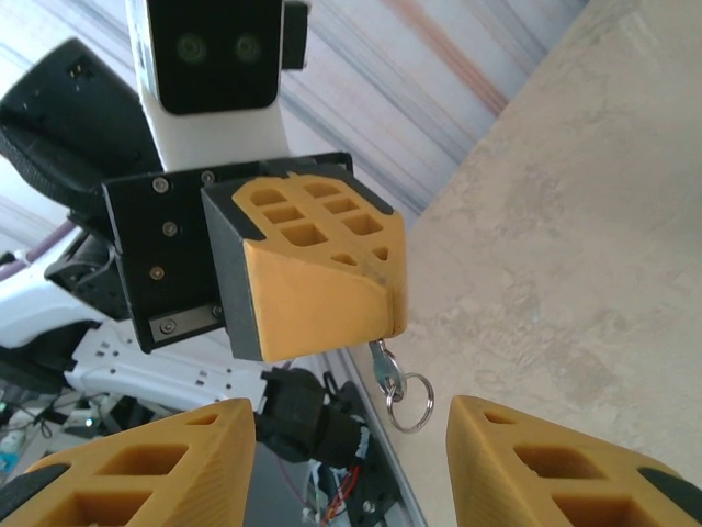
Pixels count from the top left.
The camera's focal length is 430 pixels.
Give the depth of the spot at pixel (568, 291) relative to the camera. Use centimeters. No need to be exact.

41 centimeters.

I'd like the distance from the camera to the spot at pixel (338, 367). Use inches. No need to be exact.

27 inches.

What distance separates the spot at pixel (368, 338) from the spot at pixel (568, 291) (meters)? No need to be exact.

0.37 meters.

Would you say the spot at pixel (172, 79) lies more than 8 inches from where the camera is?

No.

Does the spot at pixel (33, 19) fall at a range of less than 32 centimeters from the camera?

No.

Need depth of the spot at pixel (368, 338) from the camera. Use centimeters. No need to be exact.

11 centimeters.

